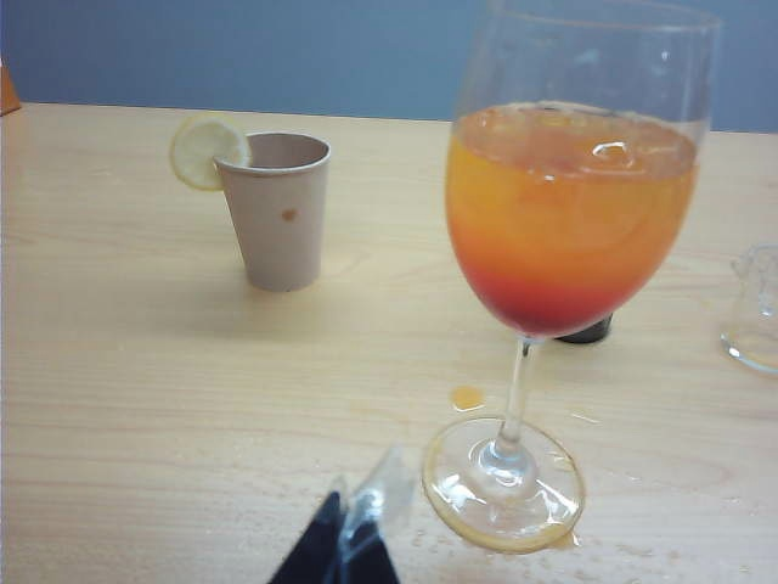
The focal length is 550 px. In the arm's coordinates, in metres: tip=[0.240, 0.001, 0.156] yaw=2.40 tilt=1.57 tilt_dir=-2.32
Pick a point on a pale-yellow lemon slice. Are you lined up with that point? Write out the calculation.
Pale-yellow lemon slice: at (208, 151)
Where the gripper would land if it went straight down: below the image
Gap right in the image ≈ -0.109 m
Gap up in the image ≈ 0.273 m
Image right, in the arm's axes = (cos(yaw), sin(yaw)) = (cos(2.40), sin(2.40)) = (-0.737, 0.675)
Image up, in the arm's axes = (-sin(yaw), cos(yaw)) = (-0.675, -0.737)
Move = gap right · image right + gap up · image up = -0.109 · (-0.737, 0.675) + 0.273 · (-0.675, -0.737) = (-0.104, -0.275) m
Goal = tip + move = (0.240, 0.001) + (-0.104, -0.275) = (0.136, -0.274) m
Length of the move = √((-0.104)² + (-0.275)²) = 0.294 m
Lined up (within 0.02 m)? 0.294 ≥ 0.02, so no
